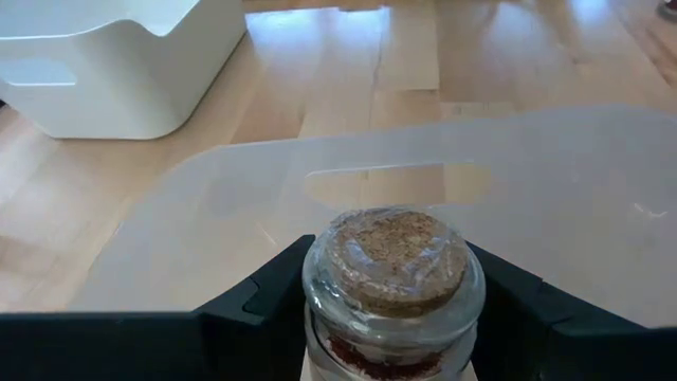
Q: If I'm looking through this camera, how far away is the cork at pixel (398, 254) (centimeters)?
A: approx. 7.4cm
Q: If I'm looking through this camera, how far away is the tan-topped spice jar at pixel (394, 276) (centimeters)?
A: approx. 7.0cm
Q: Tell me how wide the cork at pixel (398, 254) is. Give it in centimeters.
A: approx. 2.9cm
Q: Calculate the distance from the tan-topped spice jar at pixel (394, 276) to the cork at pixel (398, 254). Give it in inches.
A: approx. 0.2in
